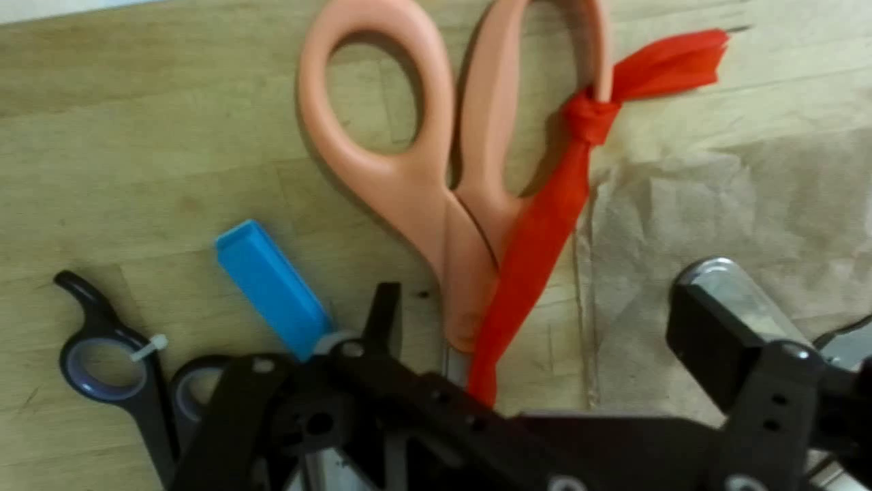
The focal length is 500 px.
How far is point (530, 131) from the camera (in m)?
0.146
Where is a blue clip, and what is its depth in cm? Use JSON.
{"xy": [261, 271], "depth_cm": 14.6}
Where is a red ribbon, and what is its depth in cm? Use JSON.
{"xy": [670, 67], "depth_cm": 13.9}
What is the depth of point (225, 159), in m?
0.143
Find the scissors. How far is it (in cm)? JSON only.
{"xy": [165, 408], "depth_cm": 17.1}
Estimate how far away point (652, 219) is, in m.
0.159
